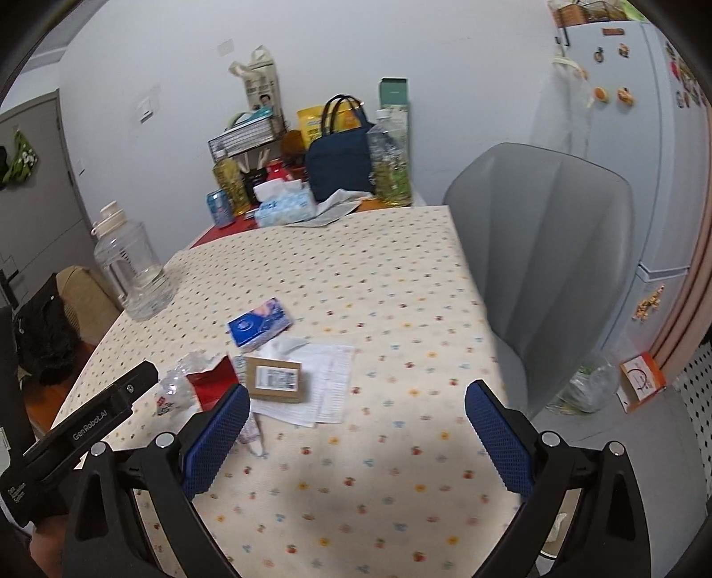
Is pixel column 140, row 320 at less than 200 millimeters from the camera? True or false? false
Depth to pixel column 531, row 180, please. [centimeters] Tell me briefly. Pixel column 531, row 180 sits 46.2 centimeters from the camera.
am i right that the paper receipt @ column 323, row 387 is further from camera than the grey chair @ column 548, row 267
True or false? false
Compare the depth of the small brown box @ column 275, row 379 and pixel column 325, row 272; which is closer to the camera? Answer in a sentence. In the depth comparison of the small brown box @ column 275, row 379 and pixel column 325, row 272, the closer one is the small brown box @ column 275, row 379.
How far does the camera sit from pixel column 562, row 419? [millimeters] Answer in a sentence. From where the picture was taken, pixel column 562, row 419 is about 769 millimeters away.
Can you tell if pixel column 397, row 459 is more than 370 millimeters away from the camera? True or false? false
